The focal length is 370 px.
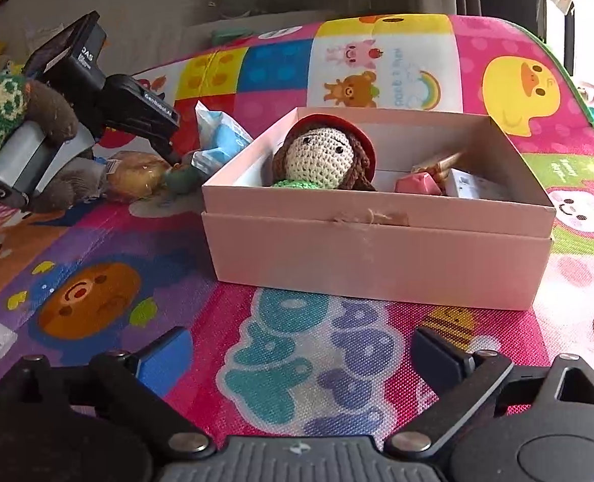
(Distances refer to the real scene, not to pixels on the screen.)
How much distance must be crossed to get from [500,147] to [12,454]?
0.34 meters

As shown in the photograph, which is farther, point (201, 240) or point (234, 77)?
point (234, 77)

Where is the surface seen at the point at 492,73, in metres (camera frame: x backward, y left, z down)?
(-0.422, -0.261, -0.226)

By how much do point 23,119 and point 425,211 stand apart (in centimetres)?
27.4

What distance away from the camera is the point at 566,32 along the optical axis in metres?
2.50

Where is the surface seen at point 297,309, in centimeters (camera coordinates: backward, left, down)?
(-22.2, 0.0, 4.1)

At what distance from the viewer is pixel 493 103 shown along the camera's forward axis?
42.3 cm

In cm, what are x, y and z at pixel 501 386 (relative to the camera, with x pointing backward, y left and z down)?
(-7.3, -4.7, 3.4)

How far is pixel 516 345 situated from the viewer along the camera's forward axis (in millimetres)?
176

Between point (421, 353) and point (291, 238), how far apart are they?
0.373ft

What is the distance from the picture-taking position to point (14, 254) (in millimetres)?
312

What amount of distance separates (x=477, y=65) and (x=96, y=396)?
530 mm

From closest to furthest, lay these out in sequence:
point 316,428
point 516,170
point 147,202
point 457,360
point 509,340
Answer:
1. point 457,360
2. point 316,428
3. point 509,340
4. point 516,170
5. point 147,202

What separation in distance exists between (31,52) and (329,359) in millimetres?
2137

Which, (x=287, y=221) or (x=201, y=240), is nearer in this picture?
(x=287, y=221)

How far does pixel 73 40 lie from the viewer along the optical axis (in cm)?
24.0

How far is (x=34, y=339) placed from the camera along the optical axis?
0.21 meters

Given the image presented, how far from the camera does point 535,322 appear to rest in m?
0.19

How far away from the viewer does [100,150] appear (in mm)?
546

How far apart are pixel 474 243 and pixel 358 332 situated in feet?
0.26

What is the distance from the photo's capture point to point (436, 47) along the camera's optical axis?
1.447 ft

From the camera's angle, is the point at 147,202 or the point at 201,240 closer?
the point at 201,240

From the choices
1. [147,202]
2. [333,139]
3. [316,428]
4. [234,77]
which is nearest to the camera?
[316,428]
